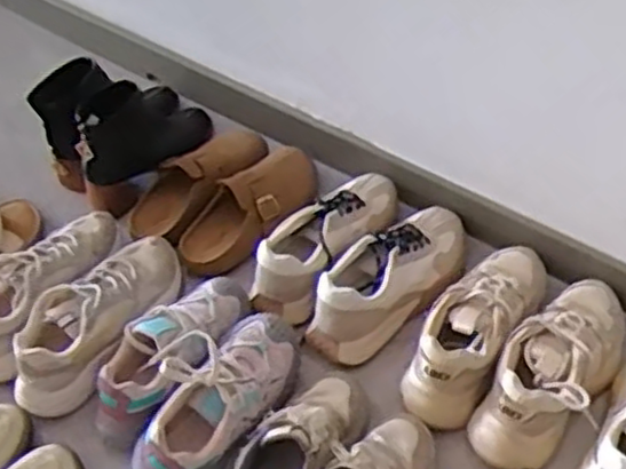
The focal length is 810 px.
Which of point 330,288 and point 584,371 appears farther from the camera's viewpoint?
point 330,288

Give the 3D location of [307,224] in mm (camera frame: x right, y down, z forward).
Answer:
(-7, -12, 1020)

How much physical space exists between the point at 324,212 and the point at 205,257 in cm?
18.6

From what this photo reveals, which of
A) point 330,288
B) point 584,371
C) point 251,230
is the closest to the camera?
point 584,371

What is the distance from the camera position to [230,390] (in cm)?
85.6

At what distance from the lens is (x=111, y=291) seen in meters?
0.992

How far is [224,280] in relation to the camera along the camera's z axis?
1.023 metres

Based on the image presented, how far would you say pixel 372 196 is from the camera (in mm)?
1058

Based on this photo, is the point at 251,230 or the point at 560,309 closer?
the point at 560,309

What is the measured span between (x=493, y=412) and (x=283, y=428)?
0.219m

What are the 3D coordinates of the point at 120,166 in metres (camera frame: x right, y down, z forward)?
(-0.268, -0.095, 1.136)

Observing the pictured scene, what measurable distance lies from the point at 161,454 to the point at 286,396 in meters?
0.156

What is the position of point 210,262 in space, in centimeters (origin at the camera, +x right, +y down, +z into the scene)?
(-13.7, 3.7, 108.3)

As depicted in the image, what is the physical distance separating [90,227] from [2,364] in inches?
8.74

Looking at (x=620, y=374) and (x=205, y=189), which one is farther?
(x=205, y=189)

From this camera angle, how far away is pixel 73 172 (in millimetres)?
1193

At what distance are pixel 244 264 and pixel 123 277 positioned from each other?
0.157 m

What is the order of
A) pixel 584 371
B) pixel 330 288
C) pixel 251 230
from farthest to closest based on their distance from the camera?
pixel 251 230, pixel 330 288, pixel 584 371

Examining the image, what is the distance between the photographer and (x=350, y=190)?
3.497ft

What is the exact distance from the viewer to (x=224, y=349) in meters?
0.903

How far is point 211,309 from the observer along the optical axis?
971mm

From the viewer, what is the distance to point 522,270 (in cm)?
96.5

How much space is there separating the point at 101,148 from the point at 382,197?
39.1 cm
